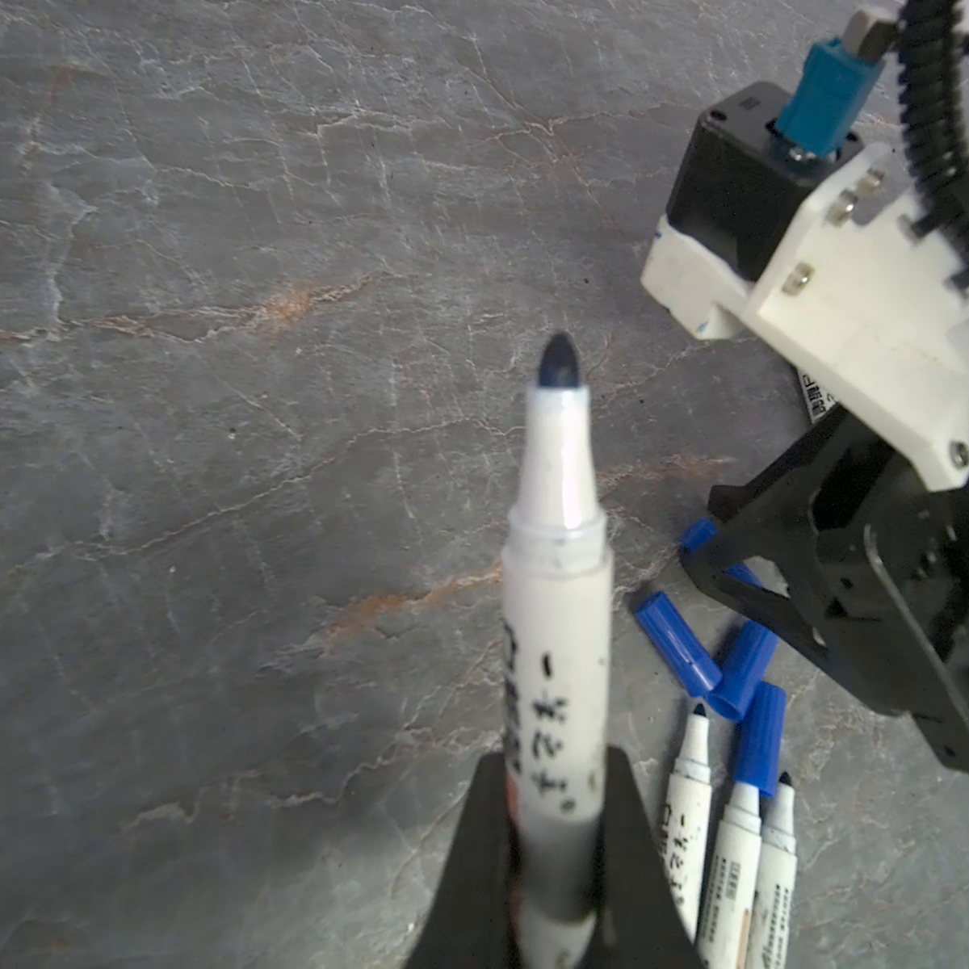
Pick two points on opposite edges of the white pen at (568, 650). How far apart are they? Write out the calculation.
Real span ≈ 1.2 cm
Opposite edges: (505, 650), (610, 650)
Span in pixels = 610 - 505 = 105 px
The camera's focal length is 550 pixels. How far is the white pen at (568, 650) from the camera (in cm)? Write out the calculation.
Depth = focal length × real span / span in pixels = 550 × 1.2 / 105 = 6.3 cm
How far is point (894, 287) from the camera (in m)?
0.117
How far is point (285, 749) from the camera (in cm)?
14.8
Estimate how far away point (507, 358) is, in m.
0.211
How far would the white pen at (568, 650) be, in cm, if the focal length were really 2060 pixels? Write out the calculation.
Depth = focal length × real span / span in pixels = 2060 × 1.2 / 105 = 23.5 cm
